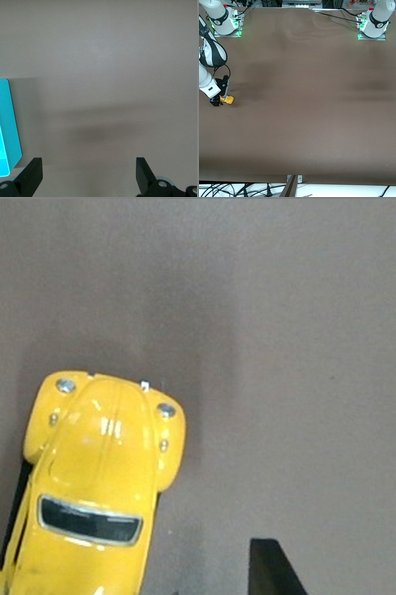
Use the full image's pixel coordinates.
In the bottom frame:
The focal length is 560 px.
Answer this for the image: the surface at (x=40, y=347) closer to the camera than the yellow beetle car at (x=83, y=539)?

nope

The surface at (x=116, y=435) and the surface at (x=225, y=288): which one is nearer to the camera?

the surface at (x=116, y=435)

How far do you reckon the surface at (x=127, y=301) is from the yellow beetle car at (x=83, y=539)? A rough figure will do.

8 cm

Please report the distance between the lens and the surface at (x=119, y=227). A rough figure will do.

17 cm

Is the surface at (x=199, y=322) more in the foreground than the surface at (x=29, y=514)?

nope

